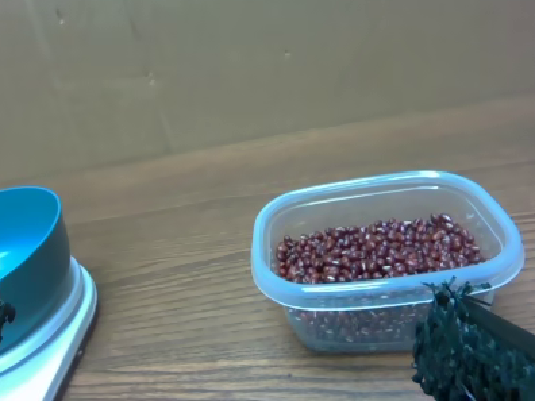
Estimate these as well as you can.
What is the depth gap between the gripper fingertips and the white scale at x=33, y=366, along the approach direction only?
Roughly 0.148 meters.
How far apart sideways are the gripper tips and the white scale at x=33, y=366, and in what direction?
Left 0.133 meters.
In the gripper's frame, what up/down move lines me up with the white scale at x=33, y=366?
Down 0.196 meters.
